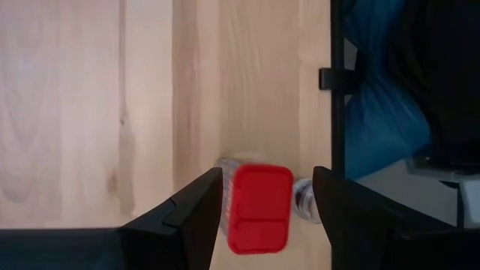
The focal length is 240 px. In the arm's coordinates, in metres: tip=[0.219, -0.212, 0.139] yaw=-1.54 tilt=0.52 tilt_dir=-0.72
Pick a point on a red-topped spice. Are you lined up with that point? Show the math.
Red-topped spice: at (259, 208)
Spot straight below the gripper: (200, 159)
Error right in the image ≈ 0.027 m
Error up in the image ≈ -0.031 m
Image right, in the arm's axes = (cos(yaw), sin(yaw)) = (cos(-1.54), sin(-1.54)) = (0.031, -1.000)
Image up, in the arm's axes = (-sin(yaw), cos(yaw)) = (1.000, 0.031)
Move = error right × image right + error up × image up = 0.027 × (0.031, -1.000) + (-0.031) × (1.000, 0.031) = (-0.030, -0.028) m
New position = tip + move = (0.219, -0.212) + (-0.030, -0.028) = (0.189, -0.240) m
Distance to move = √((-0.030)² + (-0.028)²) = 0.041 m
Lined up (within 0.02 m)? 0.041 ≥ 0.02, so no
